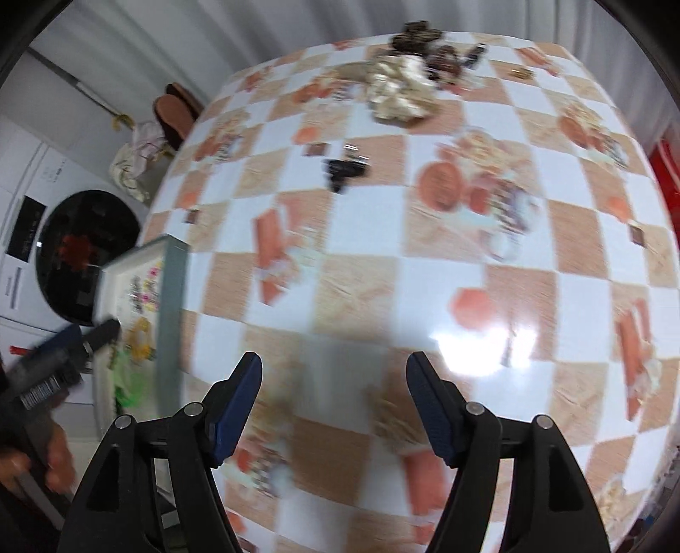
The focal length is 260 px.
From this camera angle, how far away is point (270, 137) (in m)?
0.286

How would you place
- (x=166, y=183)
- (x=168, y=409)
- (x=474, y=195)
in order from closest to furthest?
(x=474, y=195), (x=168, y=409), (x=166, y=183)

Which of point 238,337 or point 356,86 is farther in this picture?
point 356,86

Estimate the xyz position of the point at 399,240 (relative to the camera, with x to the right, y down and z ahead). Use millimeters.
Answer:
(51, -39, 197)

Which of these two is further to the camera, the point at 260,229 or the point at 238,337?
the point at 260,229

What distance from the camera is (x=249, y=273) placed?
0.238m

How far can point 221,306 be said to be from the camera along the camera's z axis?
0.241 m

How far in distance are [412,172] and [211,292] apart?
0.227 m

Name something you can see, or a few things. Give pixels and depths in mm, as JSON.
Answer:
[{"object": "checkered table", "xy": [425, 272], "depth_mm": 184}, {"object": "small black hair clip", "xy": [344, 168], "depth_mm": 213}]

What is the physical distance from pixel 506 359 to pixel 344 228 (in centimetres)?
16.4

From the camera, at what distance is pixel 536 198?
0.162 metres

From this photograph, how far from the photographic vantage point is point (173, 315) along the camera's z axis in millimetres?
245

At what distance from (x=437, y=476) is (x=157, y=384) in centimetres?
26.2

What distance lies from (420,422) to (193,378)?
21.9 centimetres

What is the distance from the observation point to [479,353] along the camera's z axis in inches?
6.17

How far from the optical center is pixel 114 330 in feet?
0.467

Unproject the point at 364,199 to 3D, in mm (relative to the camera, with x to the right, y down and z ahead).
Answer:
(27, -79, 216)

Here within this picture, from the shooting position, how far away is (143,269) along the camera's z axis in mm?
300
